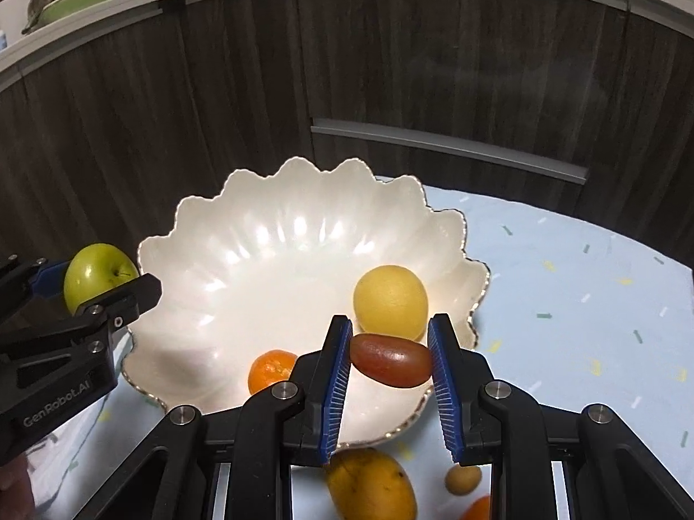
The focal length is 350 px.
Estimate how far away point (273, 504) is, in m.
0.041
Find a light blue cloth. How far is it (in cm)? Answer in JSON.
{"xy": [584, 317], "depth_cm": 27.8}
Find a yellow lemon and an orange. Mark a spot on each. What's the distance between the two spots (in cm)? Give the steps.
Yellow lemon: at (388, 297), depth ≈ 23.7 cm
Orange: at (273, 367), depth ≈ 20.4 cm
Offset across the image ≈ 8.6 cm
Depth offset = 23.7 - 20.4 = 3.3 cm
Straight-line distance = √(offset across the image² + depth offset²) = √(8.6² + 3.3²) = 9.2 cm
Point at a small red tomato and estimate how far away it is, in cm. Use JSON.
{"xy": [401, 362], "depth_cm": 10.2}
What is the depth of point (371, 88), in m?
0.626
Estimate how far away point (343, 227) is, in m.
0.342
